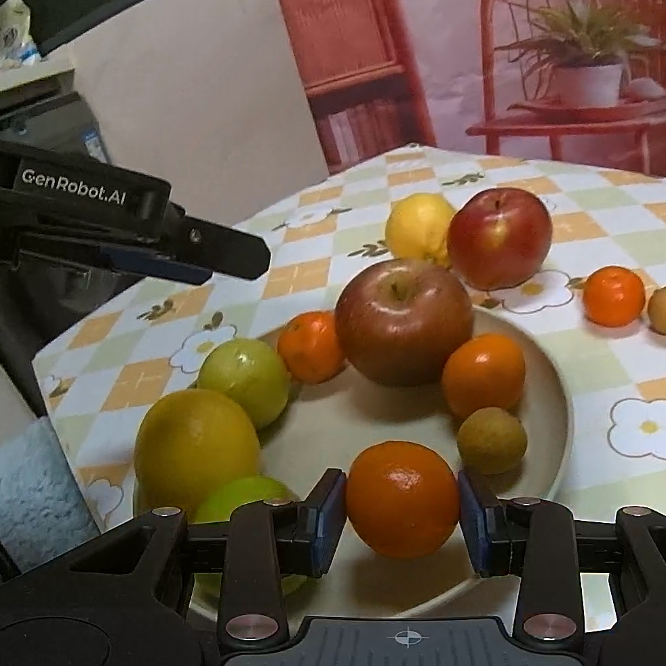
Is the apple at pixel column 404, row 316 too wide to be grasped by fingers that can open only to 0.02 m? (Y/N)
Y
Consider the apple. Is the green fruit at pixel column 246, row 371 to its right or its left in the image?
left
right or left: where does the green fruit at pixel column 246, row 371 have to go to get to the mandarin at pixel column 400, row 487?
right
To head to the apple, should the mandarin move down or up in the image?
up
Tell me if the mandarin is up or down from the green fruit at pixel column 246, row 371 in this photo.
down
The mandarin is the goal; which way does the apple move relative to the camera: farther or closer?
closer
With respect to the green fruit at pixel column 246, row 371, where is the mandarin in depth from the camera: farther or closer?
closer
